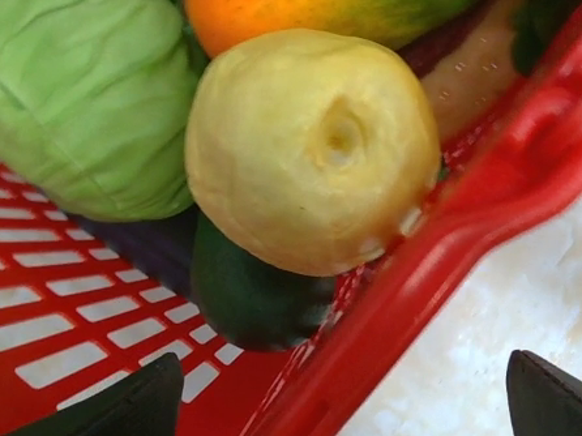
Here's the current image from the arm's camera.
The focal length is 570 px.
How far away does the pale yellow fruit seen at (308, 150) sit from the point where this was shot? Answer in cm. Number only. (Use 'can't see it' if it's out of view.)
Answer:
13.2
